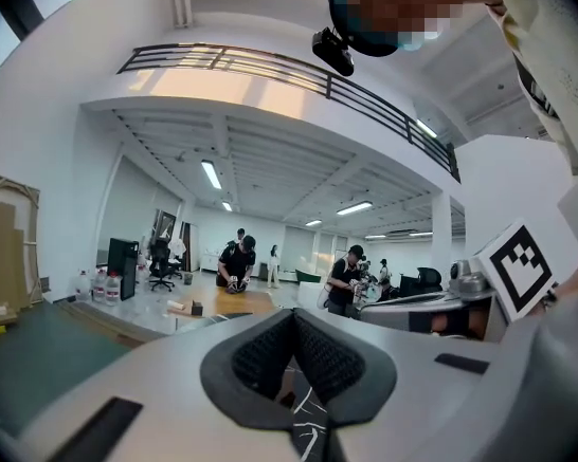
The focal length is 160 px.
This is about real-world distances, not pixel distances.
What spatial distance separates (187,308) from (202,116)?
2.41 m

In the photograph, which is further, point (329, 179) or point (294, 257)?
point (294, 257)

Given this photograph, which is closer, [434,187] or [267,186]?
[434,187]

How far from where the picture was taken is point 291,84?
1744mm

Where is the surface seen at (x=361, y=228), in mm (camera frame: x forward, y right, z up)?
(6129, 2939, 87)

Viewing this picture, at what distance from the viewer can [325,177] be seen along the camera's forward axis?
3.18m

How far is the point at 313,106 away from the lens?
153.3cm

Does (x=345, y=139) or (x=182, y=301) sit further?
(x=345, y=139)

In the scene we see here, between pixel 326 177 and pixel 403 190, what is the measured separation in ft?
5.79

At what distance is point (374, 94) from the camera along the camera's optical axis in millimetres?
2053

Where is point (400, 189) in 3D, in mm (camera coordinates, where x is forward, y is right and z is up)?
(2973, 2410, 899)

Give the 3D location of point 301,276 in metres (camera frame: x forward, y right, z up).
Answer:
(5.988, 0.464, -1.754)

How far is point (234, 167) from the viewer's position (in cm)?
332.4

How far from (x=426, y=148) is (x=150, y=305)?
20.953ft

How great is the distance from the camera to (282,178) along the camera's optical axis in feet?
11.72

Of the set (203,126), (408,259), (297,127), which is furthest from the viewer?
(408,259)

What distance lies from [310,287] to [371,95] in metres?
4.67

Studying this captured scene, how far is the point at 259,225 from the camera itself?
249.44 inches

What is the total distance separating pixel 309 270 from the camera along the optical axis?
6056mm

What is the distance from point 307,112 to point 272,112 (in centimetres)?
38.7

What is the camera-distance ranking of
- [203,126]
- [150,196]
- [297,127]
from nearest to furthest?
1. [297,127]
2. [203,126]
3. [150,196]

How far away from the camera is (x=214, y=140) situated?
7.800 ft

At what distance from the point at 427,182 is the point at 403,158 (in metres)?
0.67
